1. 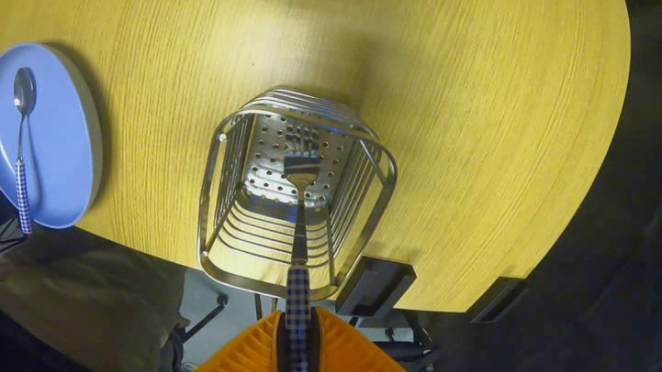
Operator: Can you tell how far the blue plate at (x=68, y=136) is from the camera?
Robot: Approx. 195mm
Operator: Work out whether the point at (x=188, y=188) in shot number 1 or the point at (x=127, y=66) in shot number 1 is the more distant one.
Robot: The point at (x=188, y=188) in shot number 1
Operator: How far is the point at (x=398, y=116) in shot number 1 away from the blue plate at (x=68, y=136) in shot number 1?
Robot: Approx. 287mm
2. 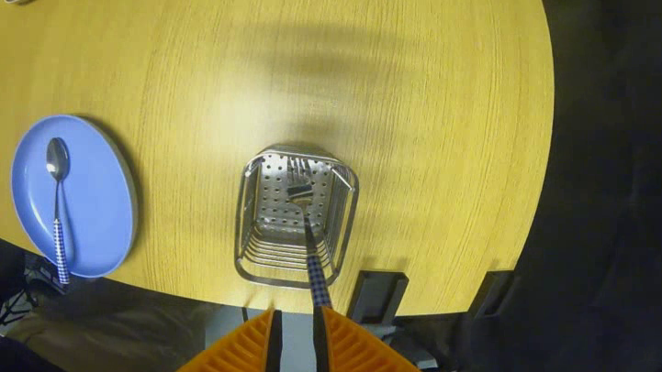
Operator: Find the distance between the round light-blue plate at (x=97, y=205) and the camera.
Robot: Approx. 267mm
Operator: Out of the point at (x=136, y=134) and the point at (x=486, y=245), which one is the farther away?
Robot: The point at (x=486, y=245)
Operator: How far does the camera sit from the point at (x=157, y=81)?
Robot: Approx. 253mm
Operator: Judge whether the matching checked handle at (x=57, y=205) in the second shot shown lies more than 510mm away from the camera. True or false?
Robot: False
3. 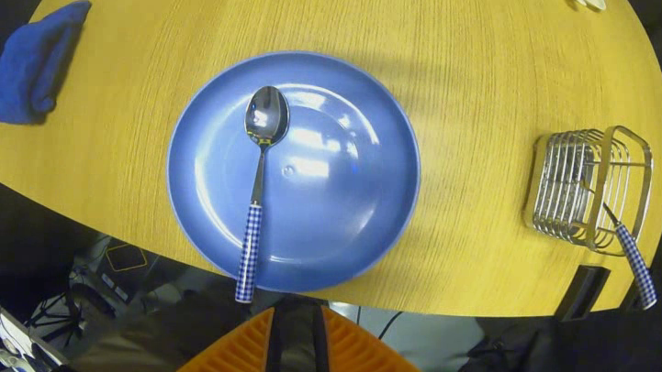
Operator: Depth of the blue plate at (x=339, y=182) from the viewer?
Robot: Approx. 253mm
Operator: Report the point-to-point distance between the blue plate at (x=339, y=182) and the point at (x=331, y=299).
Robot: Approx. 127mm
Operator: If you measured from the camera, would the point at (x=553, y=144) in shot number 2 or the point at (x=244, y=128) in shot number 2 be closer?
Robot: The point at (x=244, y=128) in shot number 2
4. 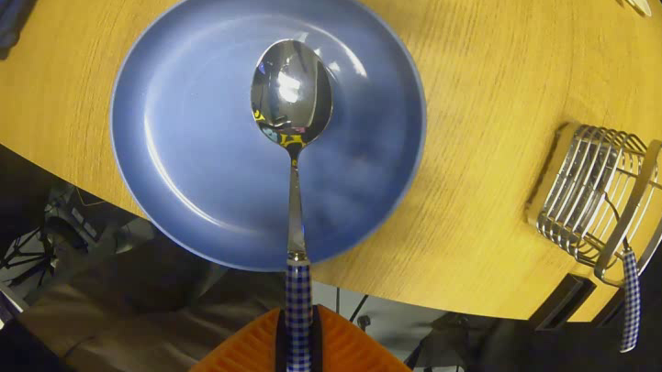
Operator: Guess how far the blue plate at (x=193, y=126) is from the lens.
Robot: Approx. 194mm
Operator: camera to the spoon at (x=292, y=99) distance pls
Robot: Approx. 134mm
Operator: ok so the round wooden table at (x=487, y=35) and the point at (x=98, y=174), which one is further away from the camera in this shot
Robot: The point at (x=98, y=174)
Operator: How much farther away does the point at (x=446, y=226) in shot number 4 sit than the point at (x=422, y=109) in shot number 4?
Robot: Approx. 61mm
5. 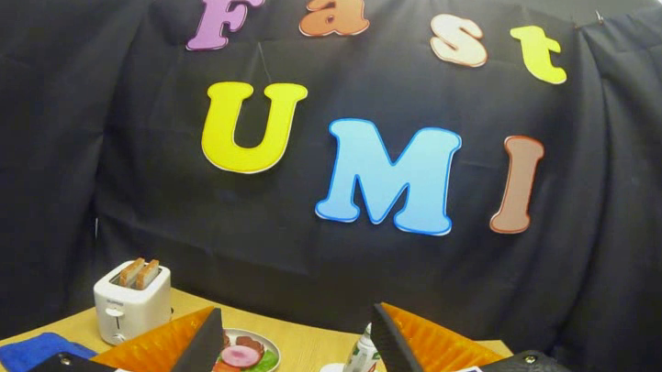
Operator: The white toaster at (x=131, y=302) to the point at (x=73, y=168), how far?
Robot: Approx. 724mm
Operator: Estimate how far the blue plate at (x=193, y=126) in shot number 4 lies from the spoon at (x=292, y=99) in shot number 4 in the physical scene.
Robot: Approx. 99mm
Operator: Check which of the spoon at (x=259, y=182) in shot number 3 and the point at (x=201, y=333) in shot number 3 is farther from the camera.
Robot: The point at (x=201, y=333) in shot number 3
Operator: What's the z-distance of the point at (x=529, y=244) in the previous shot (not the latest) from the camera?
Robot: Approx. 225mm
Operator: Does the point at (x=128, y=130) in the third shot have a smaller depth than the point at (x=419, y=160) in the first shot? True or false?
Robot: False
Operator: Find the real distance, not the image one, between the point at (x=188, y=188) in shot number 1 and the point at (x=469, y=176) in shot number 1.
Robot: Approx. 238mm
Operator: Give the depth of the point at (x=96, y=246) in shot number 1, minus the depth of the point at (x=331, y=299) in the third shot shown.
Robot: 122mm
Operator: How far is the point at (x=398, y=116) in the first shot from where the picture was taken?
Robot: Approx. 212mm
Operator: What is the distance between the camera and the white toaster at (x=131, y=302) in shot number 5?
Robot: Approx. 421mm
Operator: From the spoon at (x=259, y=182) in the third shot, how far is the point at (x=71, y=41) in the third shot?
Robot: Approx. 369mm
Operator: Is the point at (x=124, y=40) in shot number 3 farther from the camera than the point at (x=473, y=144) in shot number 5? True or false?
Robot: False
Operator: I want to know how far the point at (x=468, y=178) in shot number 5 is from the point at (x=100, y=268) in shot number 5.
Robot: Approx. 1372mm
